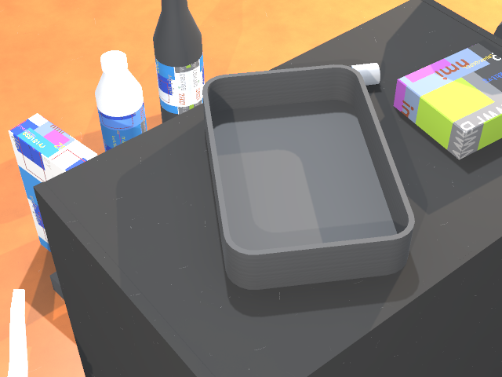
**Is the spot at pixel x=272, y=89 less than 47 inches from the camera?**
yes

**At what distance from the camera does the box at x=456, y=100 appear? [inches]**
26.2

**From where this photo was taken, how far away is the tray at x=303, y=178? [inches]**
25.3

**More than 62 inches between the camera and the spot at pixel x=467, y=362?**
no

**Please determine how far apart the bottle at x=119, y=101 and the tray at x=303, y=178 are. [inches]**
15.6

**How much more depth does the spot at pixel x=165, y=84 have than the spot at pixel x=92, y=318? [inches]**
14.2

**Is it more than 29 inches from the camera to the bottle at x=119, y=101?**
yes

**Depth difference? the spot at pixel x=69, y=333 vs. the spot at pixel x=467, y=206. [inches]**
10.3

